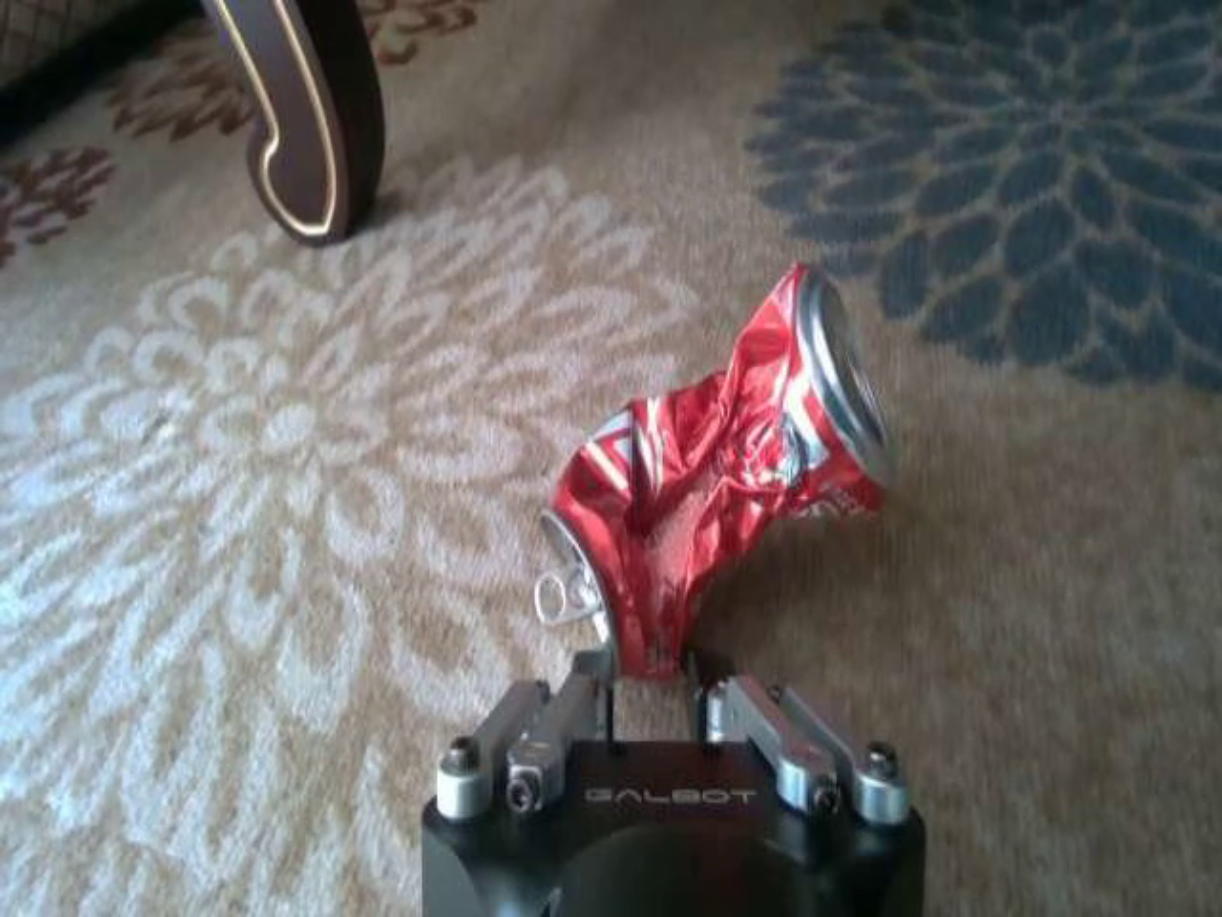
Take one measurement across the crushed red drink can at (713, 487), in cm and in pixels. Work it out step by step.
True span: about 13.4 cm
Endpoints: (550, 624), (858, 367)
Apparent span = sqrt((858 - 550)^2 + (624 - 367)^2) = 401 px
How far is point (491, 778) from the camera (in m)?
0.131
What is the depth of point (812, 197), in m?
0.363
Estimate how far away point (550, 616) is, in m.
0.242
